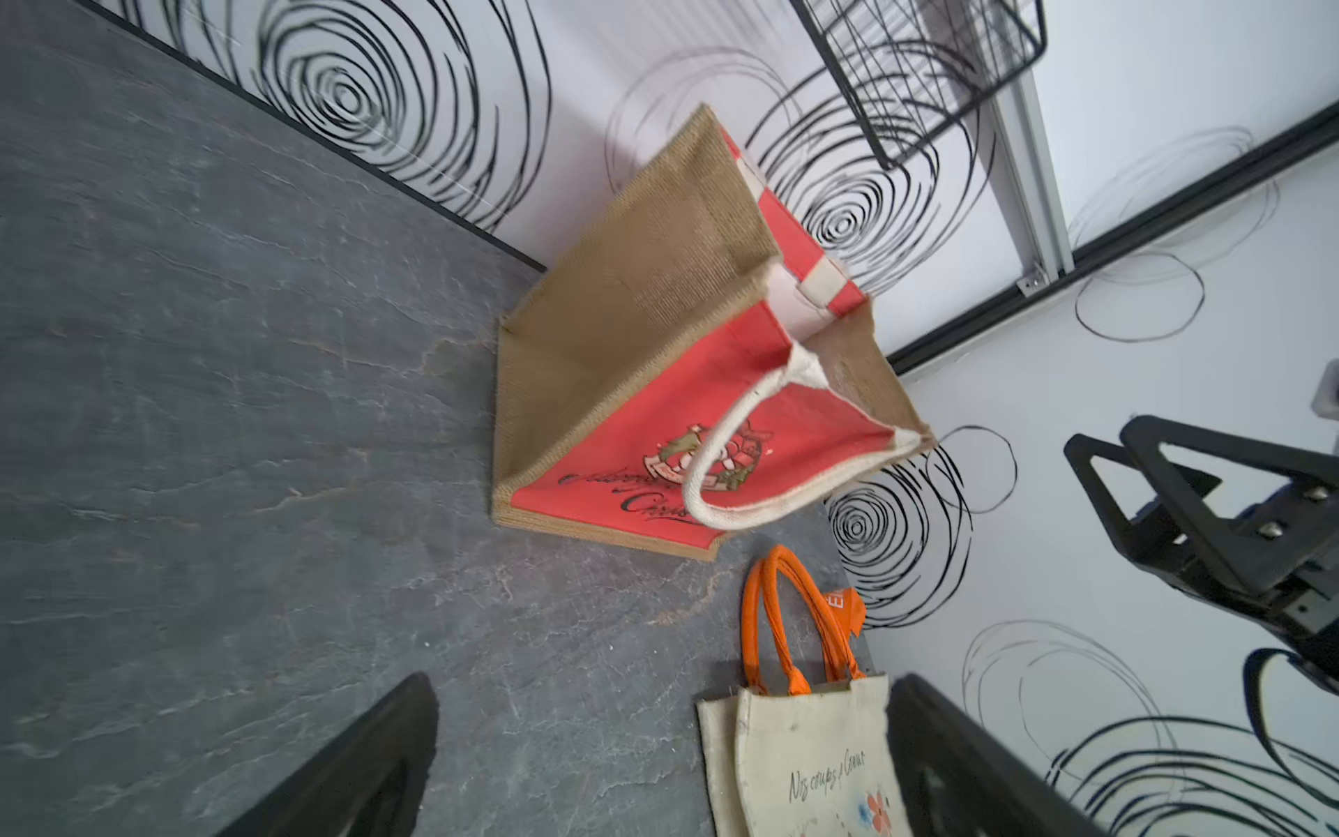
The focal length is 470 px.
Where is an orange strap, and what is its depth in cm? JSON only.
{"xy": [839, 660], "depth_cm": 56.3}
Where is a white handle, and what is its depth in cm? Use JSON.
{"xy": [802, 370], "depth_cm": 23.7}
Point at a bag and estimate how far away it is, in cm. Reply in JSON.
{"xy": [667, 402], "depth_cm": 28.4}
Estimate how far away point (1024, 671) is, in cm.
59.4
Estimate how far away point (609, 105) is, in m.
0.421
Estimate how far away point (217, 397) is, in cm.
24.9
